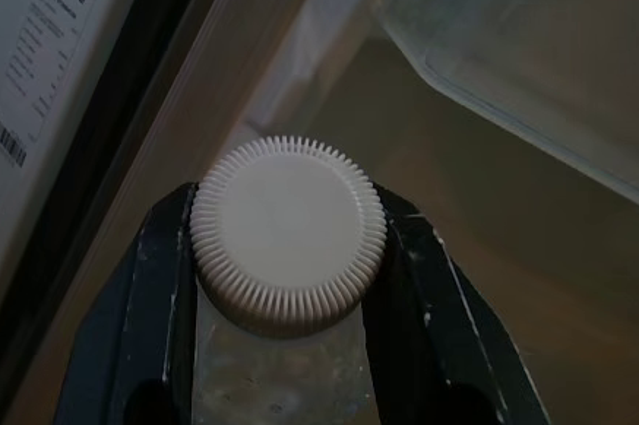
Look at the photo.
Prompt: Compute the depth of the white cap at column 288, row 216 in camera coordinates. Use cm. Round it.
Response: 8 cm.

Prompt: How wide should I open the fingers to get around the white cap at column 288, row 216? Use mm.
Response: 27 mm.

